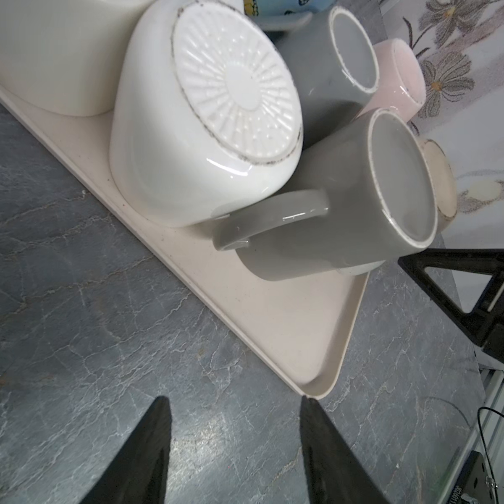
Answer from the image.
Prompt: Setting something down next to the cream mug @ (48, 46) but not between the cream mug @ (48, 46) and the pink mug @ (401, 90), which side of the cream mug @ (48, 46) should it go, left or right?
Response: left

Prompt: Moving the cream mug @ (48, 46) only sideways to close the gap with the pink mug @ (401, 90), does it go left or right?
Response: right

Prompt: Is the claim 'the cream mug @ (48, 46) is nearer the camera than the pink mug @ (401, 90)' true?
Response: yes

